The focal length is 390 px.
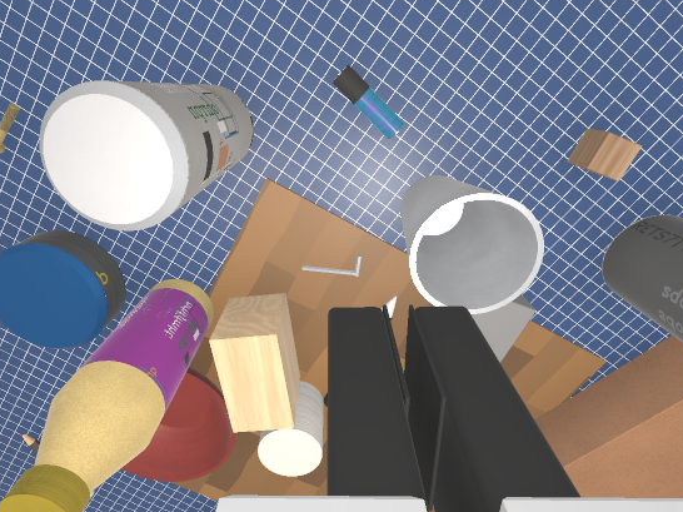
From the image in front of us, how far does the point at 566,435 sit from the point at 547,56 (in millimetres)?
281

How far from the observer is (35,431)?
356 mm

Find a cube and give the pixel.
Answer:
(604, 153)

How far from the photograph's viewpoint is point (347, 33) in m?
0.234

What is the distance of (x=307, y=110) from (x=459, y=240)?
132 mm

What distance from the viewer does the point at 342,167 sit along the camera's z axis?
26.7 centimetres

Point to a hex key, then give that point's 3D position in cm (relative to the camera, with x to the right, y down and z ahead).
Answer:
(337, 271), at (-0.4, 1.1, 29.2)

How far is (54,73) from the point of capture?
9.34 inches

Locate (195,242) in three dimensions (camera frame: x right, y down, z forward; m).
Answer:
(-0.109, -0.011, 0.286)

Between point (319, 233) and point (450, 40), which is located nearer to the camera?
point (450, 40)

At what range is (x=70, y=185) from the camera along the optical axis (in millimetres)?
133

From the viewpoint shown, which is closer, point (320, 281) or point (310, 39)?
point (310, 39)

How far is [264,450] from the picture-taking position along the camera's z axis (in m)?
0.296

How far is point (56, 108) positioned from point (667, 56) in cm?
32.4

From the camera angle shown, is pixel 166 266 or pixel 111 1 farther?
pixel 166 266

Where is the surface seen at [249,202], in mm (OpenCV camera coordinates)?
(-66, -39, 275)

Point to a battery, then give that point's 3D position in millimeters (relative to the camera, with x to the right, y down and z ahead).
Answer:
(368, 102), at (16, -94, 237)

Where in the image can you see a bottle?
[108,411]

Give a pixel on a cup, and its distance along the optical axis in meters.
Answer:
(469, 244), 0.256 meters

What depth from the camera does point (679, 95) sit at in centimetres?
25.5

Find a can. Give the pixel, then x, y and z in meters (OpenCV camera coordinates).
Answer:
(140, 147), at (-0.069, -0.037, 0.129)

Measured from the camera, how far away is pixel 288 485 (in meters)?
0.385

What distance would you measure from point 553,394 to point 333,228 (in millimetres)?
237
